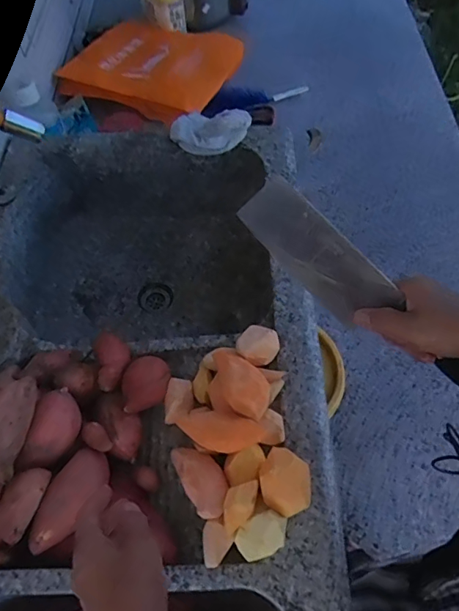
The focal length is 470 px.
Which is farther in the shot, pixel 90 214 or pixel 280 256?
pixel 90 214

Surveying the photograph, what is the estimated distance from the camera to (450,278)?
1615 mm

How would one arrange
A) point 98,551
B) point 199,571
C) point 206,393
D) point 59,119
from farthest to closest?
point 59,119, point 206,393, point 199,571, point 98,551

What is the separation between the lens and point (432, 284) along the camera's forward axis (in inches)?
16.58

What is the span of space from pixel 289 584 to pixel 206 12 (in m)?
1.409

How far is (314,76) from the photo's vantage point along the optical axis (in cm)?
183.1

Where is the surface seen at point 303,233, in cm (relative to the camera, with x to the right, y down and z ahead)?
(6.8, -6.6, 43.1)

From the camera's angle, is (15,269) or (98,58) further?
(98,58)

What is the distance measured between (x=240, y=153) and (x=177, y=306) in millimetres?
318

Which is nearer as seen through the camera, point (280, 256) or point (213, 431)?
point (280, 256)

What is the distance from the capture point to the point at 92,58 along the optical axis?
1.149 m

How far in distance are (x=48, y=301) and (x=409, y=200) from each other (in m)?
1.367

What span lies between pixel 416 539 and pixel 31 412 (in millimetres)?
1055

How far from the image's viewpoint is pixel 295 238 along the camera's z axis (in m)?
0.438

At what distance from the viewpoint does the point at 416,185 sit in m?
1.785

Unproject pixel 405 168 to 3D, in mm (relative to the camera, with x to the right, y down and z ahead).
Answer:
(686, -535, 1837)

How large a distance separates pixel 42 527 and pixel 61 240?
60.4cm

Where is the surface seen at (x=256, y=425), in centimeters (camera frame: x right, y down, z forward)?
(3.2, 14.0, 55.2)

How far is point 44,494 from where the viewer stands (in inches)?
20.62

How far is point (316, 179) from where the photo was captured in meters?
1.816

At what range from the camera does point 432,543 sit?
46.48 inches

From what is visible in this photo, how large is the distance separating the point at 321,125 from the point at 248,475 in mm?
1635

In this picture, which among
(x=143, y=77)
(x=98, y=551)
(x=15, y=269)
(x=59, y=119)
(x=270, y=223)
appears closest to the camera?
(x=98, y=551)
